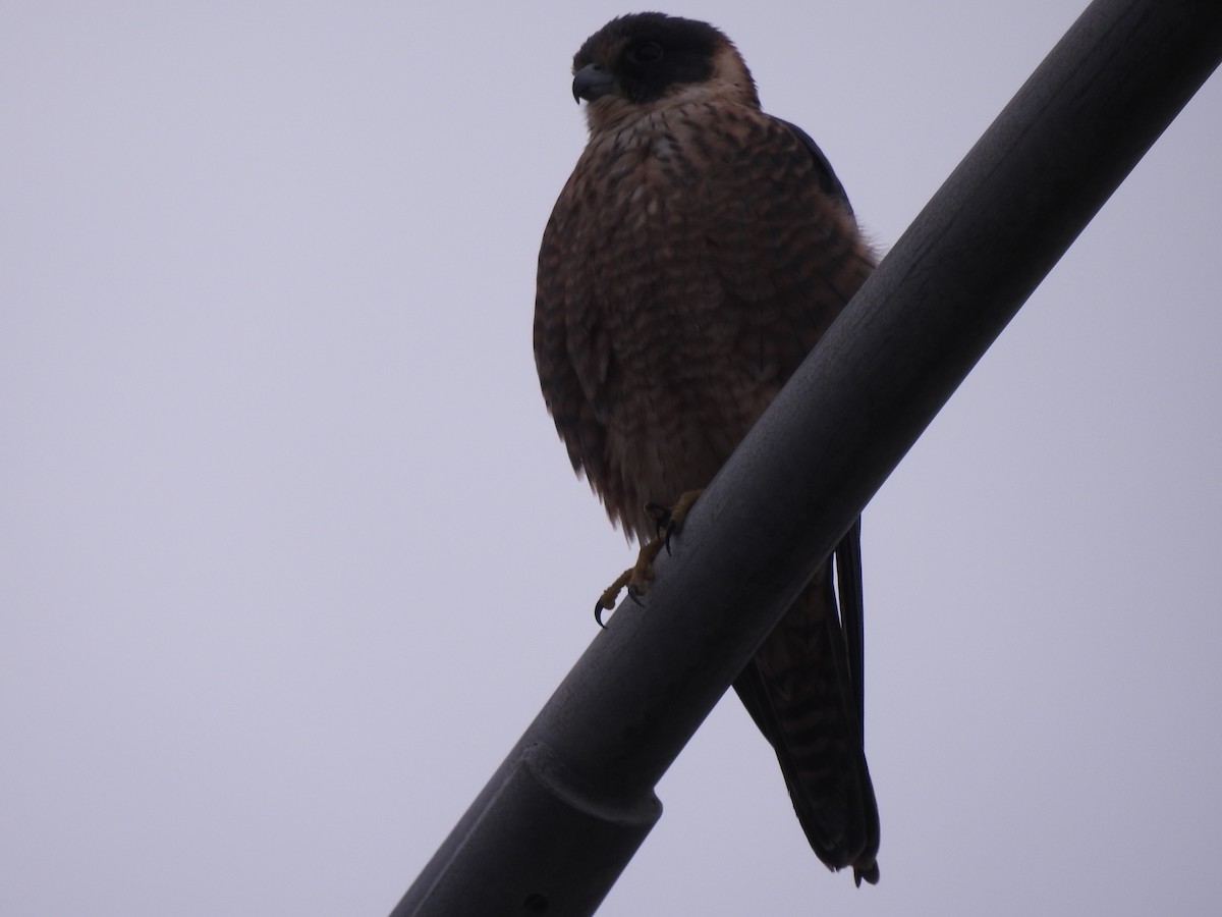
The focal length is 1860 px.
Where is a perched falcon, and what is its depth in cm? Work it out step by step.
Pixel: (705, 348)
Edge pixels: (631, 18), (833, 868)
Apparent size = √((833 − 631)² + (868 − 18)²) = 874 px
Actual size ≈ 29.0 cm
Distance = focal length × actual size / apparent size = 1860 × 29.0 / 874 = 61.7 cm
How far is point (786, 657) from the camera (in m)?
0.63
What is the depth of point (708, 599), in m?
0.42
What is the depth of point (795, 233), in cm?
60.1
